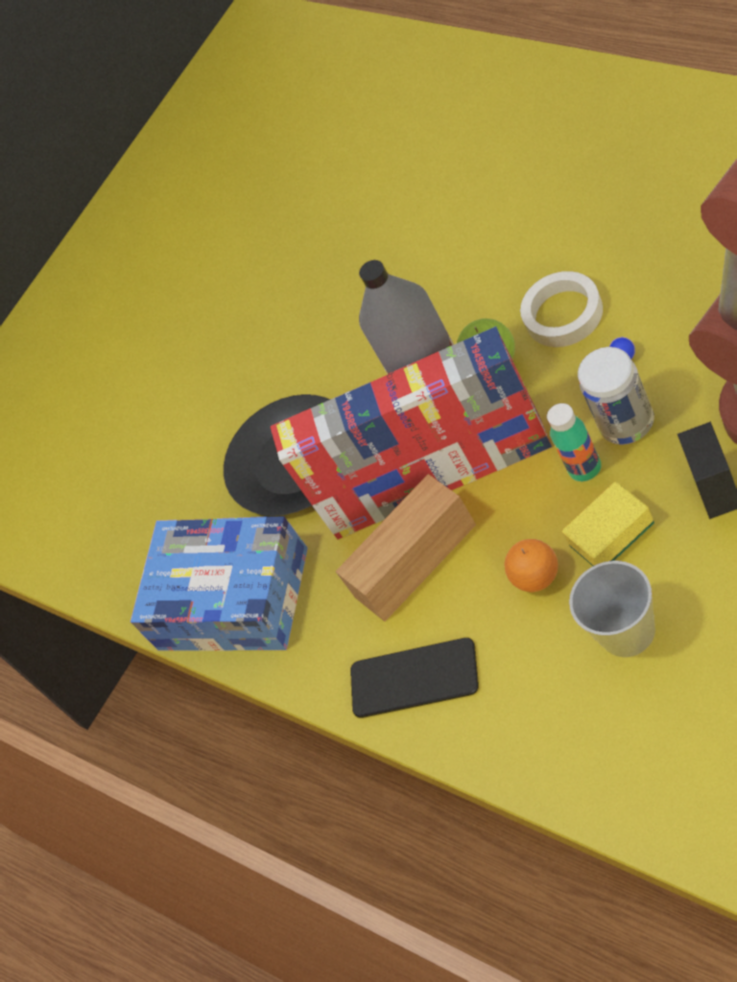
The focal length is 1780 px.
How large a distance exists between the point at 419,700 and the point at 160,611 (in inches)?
13.57

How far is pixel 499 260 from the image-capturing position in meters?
2.389

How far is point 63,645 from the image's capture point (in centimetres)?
298.7

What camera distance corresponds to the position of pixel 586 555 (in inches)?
81.64

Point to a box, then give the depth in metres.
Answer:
(412, 432), 2.111 metres

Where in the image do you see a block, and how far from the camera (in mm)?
(406, 548), 2112 mm

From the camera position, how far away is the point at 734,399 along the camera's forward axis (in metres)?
2.103

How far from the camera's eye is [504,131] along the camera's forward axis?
8.237ft

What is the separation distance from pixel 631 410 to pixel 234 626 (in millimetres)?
539

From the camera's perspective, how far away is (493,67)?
258.5cm

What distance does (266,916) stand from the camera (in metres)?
2.003

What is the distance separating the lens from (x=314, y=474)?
212.5cm

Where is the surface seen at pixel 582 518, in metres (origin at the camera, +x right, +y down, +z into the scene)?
(0.250, 0.032, 2.086)

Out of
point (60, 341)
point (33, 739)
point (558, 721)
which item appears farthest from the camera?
point (60, 341)

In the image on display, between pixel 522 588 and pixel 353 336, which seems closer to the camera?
pixel 522 588

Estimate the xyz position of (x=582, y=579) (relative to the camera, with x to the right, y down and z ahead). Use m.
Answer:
(0.238, 0.099, 1.992)

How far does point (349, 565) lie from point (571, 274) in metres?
0.497

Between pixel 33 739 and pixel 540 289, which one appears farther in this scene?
pixel 540 289

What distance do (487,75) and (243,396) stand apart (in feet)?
1.990
